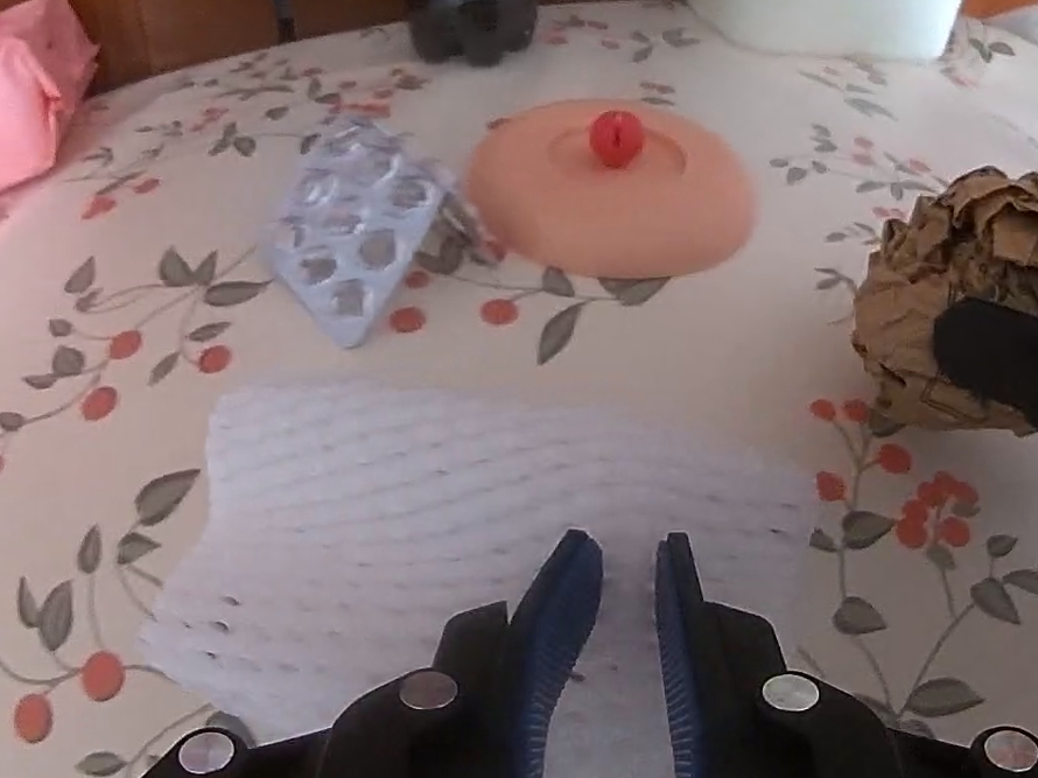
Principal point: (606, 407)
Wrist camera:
Input: With axes x right, y down, z forward, give the vector in m that goes from the camera to the pink lid.
Output: (0.002, -0.058, 0.217)
Input: Give the 3D coordinates of the blister pack relative to the camera origin, in m, with the axis convention x right, y down, z forward.
Output: (-0.065, -0.041, 0.181)
